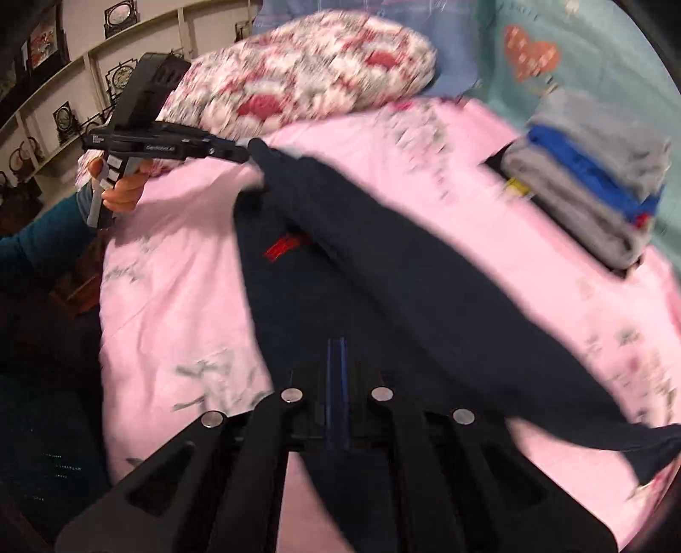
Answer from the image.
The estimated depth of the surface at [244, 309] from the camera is eight inches.
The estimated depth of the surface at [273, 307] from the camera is eight inches.
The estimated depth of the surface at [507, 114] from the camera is seventeen inches.
